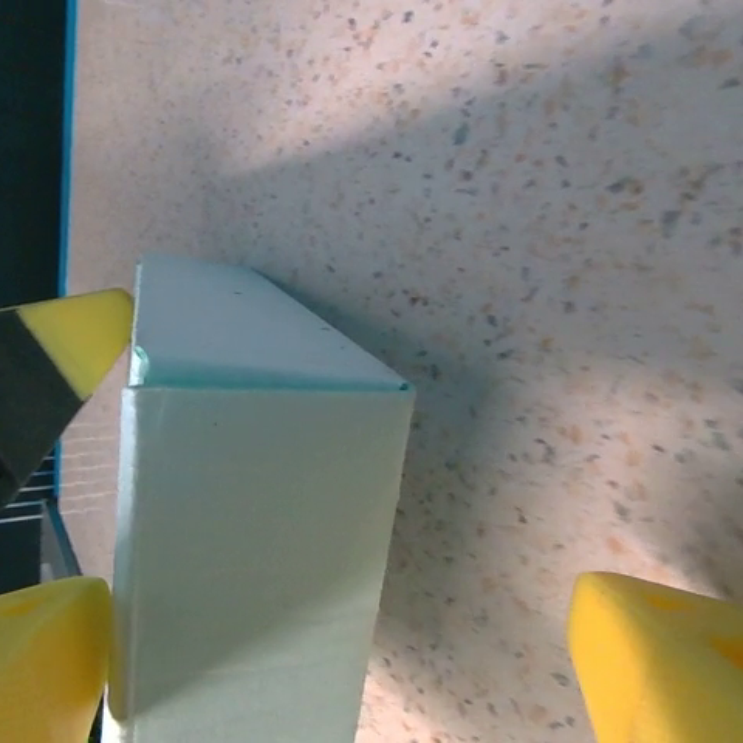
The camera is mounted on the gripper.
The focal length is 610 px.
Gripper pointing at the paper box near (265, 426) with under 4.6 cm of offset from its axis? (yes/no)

Yes

